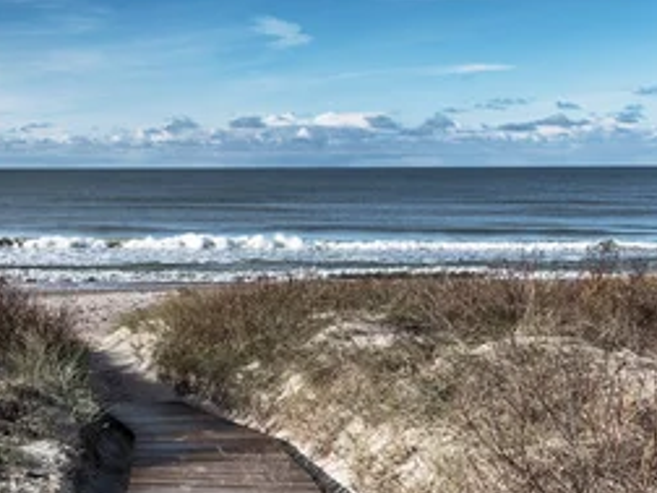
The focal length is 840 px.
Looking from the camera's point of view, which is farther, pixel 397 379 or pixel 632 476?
pixel 397 379

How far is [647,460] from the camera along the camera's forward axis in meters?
4.29

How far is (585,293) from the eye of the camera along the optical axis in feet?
39.8

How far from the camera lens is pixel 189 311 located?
12.5 m

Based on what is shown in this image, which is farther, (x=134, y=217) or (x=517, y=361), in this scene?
(x=134, y=217)

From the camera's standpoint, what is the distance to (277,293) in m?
13.4

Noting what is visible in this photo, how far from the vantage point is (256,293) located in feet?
44.1

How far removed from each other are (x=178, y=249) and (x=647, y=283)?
24836 mm

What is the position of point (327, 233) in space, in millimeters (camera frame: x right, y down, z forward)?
(-224, -651, 43502)

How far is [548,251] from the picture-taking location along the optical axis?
116 feet

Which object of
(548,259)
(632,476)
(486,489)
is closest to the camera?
(632,476)

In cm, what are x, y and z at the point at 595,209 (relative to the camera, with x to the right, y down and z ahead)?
(1705, -243, 5993)

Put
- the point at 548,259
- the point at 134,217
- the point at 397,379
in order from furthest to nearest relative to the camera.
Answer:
the point at 134,217 > the point at 548,259 > the point at 397,379

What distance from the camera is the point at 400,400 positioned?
724cm

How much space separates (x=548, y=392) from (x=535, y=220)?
46.8 metres

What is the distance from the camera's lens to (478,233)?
4436cm

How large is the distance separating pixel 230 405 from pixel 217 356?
1063 mm

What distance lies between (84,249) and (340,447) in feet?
95.0

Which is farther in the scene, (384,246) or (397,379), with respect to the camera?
(384,246)

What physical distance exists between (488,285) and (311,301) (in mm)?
2460

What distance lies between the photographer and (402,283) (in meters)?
14.1

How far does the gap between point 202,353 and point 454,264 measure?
18.9 metres

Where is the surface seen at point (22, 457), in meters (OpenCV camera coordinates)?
(-2.27, 1.59, 6.00)
